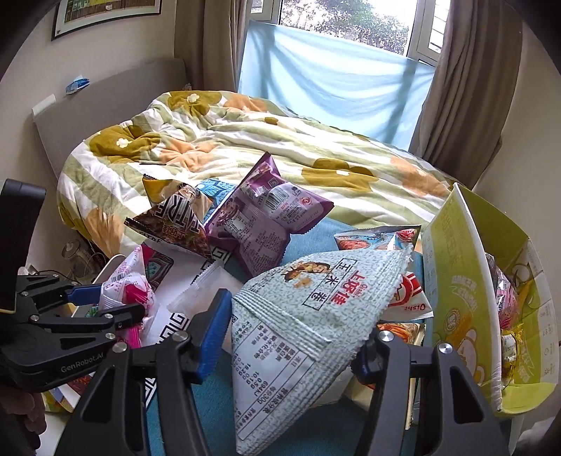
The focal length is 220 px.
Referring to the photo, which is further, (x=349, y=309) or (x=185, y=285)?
(x=185, y=285)

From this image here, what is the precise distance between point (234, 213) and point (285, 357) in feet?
0.62

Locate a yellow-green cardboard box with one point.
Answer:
(466, 298)

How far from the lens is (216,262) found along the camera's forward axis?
241mm

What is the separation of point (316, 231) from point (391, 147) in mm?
1036

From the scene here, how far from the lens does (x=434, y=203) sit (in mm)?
710

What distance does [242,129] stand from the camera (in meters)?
0.85

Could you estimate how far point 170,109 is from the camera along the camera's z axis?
816 mm

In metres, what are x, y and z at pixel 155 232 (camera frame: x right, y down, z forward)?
(-0.144, -0.007, 0.215)

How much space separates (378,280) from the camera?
0.09 meters

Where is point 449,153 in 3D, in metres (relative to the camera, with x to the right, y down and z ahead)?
(1.065, -0.548, 0.980)

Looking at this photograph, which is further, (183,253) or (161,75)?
(161,75)

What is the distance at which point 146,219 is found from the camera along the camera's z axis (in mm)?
205

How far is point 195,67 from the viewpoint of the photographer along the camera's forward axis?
101.1cm

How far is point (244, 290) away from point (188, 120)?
104.6 cm

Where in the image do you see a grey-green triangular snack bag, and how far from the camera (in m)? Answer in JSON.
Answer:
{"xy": [305, 316], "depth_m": 0.092}

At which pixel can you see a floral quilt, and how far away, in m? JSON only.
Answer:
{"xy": [281, 140], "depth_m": 0.824}

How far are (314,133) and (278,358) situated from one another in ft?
3.28

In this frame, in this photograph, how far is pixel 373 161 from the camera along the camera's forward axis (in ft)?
2.60

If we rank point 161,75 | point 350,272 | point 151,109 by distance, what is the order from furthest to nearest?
1. point 161,75
2. point 151,109
3. point 350,272
